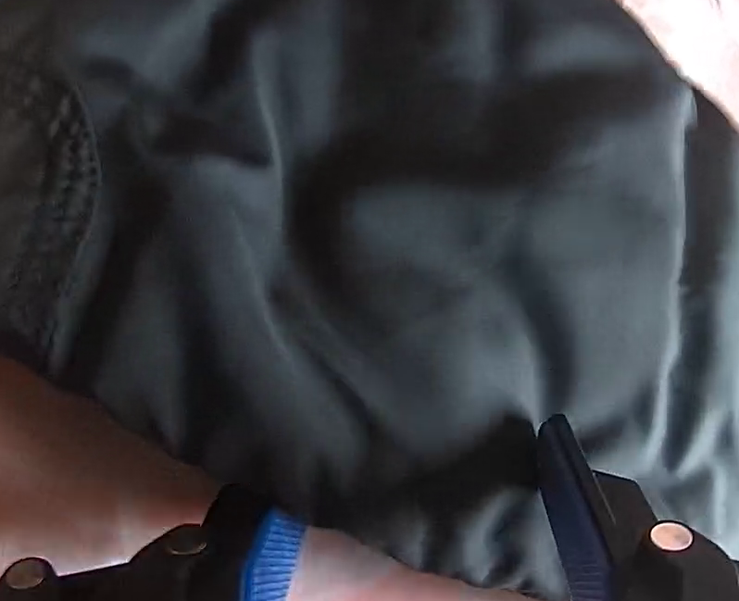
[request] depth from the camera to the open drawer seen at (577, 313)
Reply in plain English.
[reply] This photo doesn't show any open drawer.
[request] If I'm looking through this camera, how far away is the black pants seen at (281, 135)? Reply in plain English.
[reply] 0.112 m from the camera.
